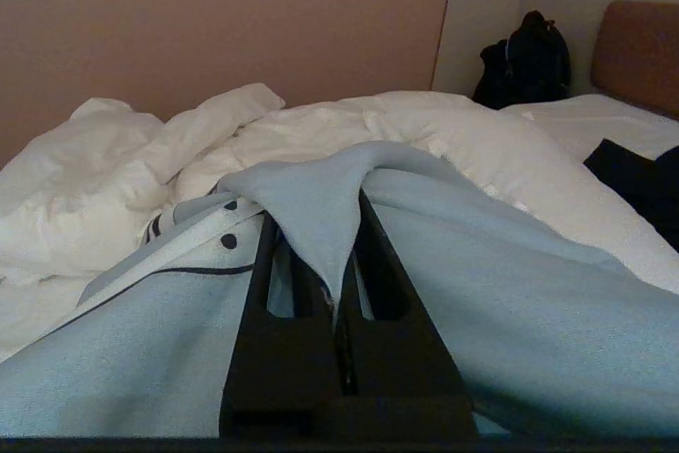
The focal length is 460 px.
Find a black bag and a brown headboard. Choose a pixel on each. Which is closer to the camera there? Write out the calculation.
Black bag: pixel (526, 76), depth ~ 178.2 cm
Brown headboard: pixel (665, 49), depth ~ 140.7 cm
Depths: 140.7 < 178.2
Closer to the camera: brown headboard
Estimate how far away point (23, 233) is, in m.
0.938
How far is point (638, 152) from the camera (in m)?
1.270
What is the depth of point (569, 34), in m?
1.804
